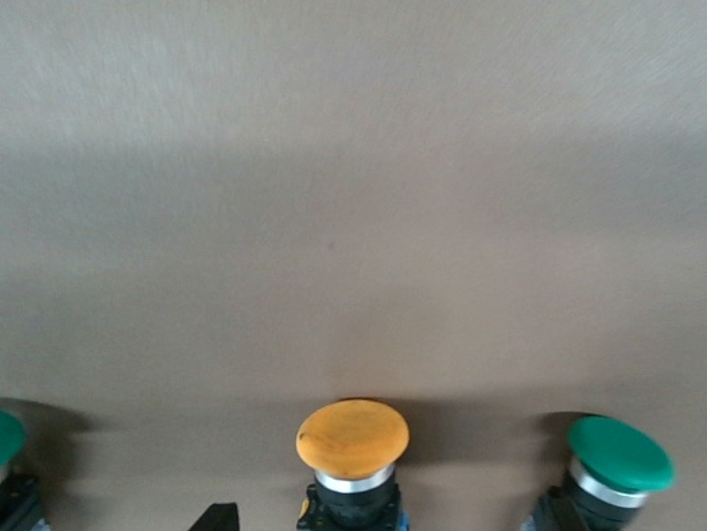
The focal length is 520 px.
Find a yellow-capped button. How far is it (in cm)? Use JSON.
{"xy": [348, 438], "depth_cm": 18.1}
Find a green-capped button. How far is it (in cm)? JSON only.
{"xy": [614, 450], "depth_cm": 18.6}
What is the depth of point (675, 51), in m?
0.159
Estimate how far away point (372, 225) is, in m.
0.177
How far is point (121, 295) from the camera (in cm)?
18.4
